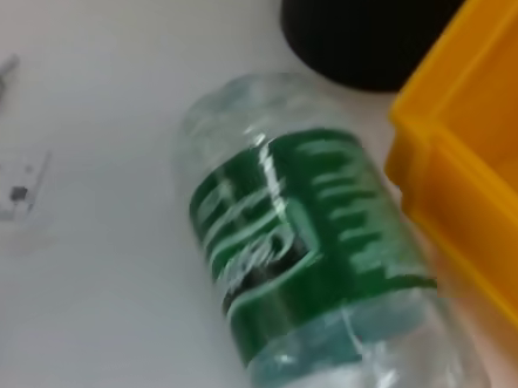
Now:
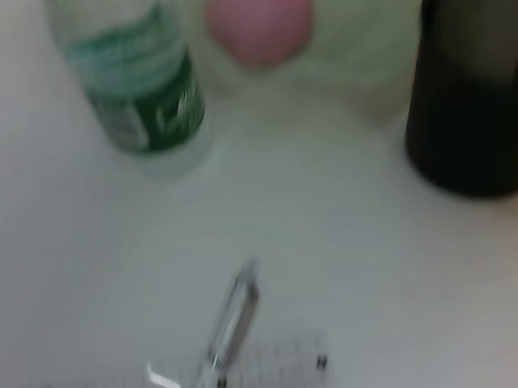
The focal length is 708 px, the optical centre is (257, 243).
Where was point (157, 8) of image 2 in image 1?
out of view
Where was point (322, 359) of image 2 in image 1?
[20, 192]
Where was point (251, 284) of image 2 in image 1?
out of view
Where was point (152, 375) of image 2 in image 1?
out of view
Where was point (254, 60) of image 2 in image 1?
out of view
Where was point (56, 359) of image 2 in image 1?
out of view
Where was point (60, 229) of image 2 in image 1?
out of view
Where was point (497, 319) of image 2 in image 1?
hidden
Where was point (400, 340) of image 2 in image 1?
[160, 220]
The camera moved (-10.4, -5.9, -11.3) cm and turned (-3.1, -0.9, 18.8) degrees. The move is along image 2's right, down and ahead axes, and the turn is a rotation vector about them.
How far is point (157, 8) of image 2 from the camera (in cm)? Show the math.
Same point in image 1: out of view, so can't triangulate
Depth ≈ 32.5 cm
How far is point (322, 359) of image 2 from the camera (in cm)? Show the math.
Same point in image 1: (20, 192)
Lens distortion: small
Corrected for the turn = (20, 192) rotated by (3.1, 0.9, -18.8) degrees = (22, 232)
Disparity in x = 22 - 322 = -300 px
Pixels from centre = 22 - 257 = -235 px
Depth = (focal length * move right - pixels from centre * move ahead) / disparity = (708 * (-10.4) - (-235) * (-11.3)) / (-300) = (-7363.2 - 2655.5) / (-300) = -10018.7 / (-300) = 33.4 cm
